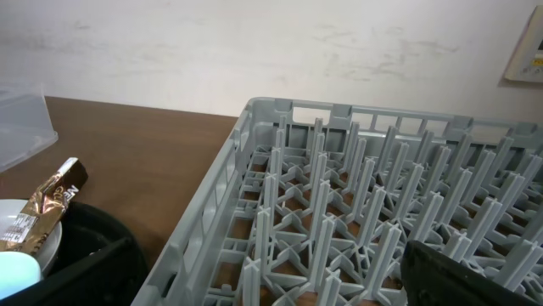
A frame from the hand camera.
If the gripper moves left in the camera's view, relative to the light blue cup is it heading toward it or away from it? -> toward it
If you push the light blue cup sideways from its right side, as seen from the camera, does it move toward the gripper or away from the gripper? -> away from the gripper
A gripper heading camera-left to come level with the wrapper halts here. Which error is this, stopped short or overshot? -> stopped short
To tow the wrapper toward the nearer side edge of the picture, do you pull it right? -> no
